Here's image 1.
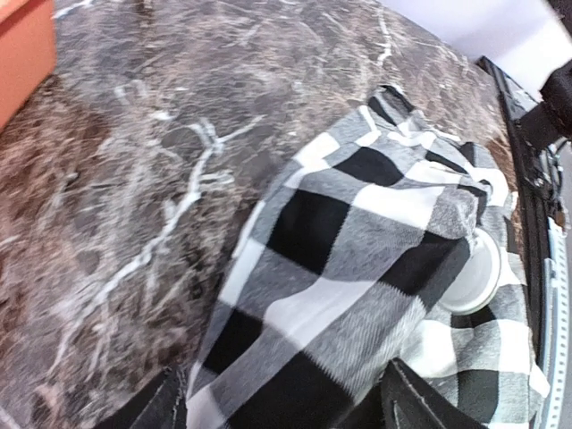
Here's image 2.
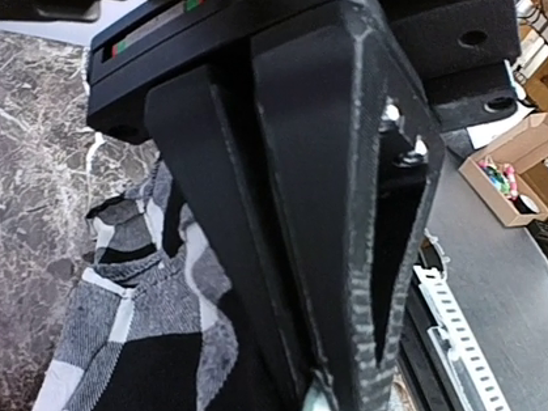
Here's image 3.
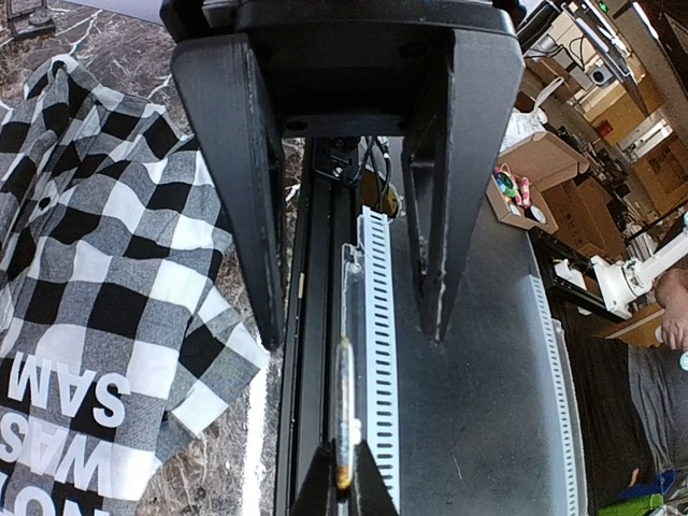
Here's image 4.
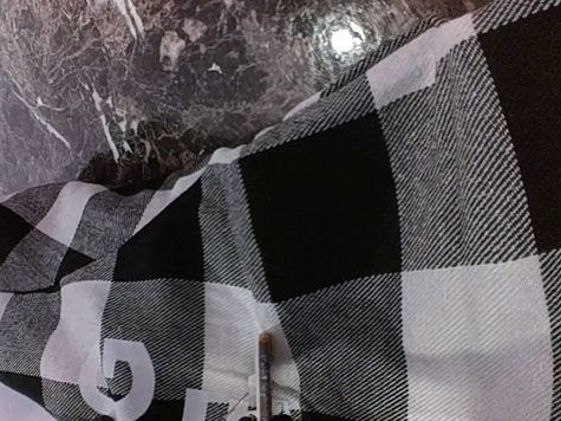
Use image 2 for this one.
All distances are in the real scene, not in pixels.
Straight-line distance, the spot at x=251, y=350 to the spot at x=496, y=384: 36.9 cm.
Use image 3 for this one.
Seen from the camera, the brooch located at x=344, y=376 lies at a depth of 8.4 cm.
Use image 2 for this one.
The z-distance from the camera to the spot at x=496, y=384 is 36.5 cm.
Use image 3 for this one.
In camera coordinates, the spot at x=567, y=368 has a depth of 55.2 cm.
